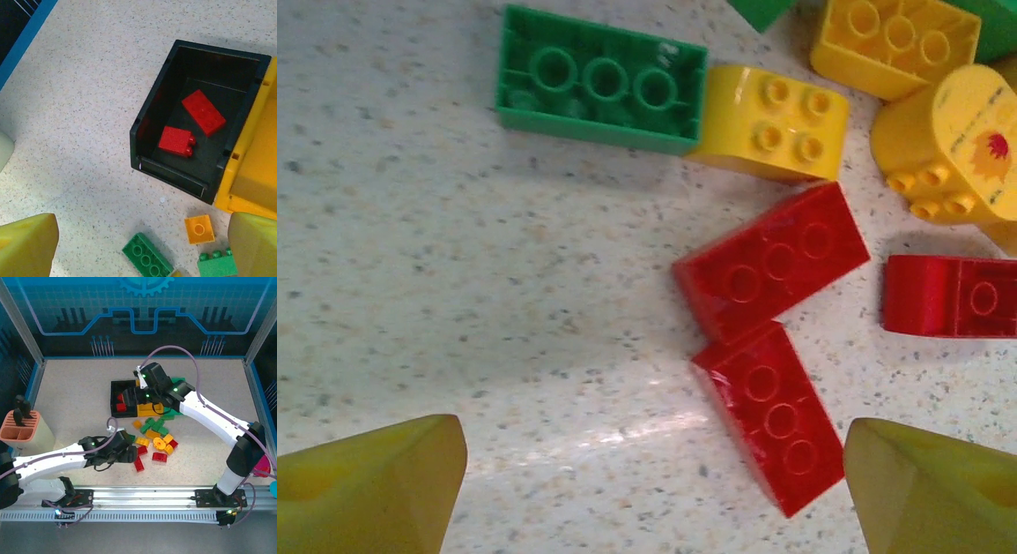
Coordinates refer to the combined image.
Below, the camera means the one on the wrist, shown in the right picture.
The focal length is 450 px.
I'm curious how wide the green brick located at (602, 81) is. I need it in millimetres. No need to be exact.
I'd put it at 34 mm.
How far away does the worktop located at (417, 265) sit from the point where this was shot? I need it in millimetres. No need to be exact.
The depth is 149 mm.
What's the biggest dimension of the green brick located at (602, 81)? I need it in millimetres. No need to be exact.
63 mm end to end.
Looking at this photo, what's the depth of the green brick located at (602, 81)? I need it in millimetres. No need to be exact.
Around 143 mm.
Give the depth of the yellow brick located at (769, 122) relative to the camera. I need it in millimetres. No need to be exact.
Looks like 155 mm.
